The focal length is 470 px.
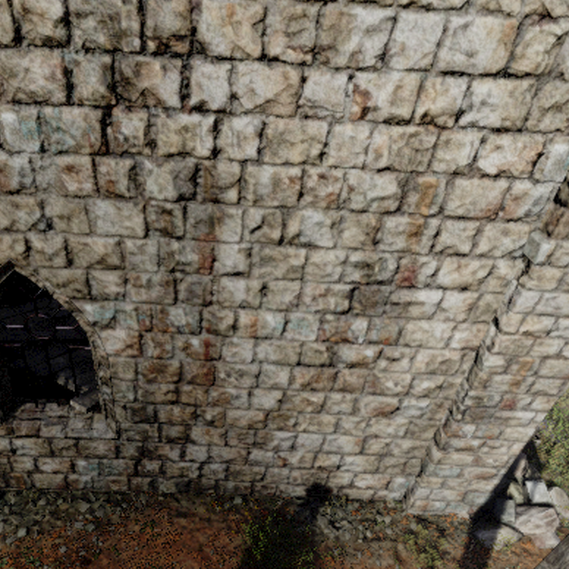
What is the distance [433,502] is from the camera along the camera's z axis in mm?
8379

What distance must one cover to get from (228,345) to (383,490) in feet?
14.5

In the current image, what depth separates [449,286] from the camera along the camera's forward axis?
6368 mm

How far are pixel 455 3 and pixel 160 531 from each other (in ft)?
26.7

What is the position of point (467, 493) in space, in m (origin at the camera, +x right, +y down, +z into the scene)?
(3.12, 3.68, 8.30)

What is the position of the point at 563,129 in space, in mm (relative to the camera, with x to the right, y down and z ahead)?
(2762, -1504, 5488)

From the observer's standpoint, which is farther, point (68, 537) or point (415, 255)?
point (68, 537)

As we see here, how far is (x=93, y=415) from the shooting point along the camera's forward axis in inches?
291

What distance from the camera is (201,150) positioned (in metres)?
5.14

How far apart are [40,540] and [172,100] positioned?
7.22 m

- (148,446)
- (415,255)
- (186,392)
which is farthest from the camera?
(148,446)

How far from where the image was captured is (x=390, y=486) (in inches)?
335

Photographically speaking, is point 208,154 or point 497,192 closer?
point 208,154

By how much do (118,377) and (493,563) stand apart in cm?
692

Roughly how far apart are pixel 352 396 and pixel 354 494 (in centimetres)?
257

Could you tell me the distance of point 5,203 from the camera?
513cm

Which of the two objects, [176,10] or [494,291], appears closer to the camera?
[176,10]

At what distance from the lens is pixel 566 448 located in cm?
1006

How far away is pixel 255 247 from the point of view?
5.79 meters

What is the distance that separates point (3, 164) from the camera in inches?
193

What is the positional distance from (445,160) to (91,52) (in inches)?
147

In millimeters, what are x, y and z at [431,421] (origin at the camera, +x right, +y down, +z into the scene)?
(2291, 2232, 7674)

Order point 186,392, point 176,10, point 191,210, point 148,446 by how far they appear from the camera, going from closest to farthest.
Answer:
point 176,10 < point 191,210 < point 186,392 < point 148,446
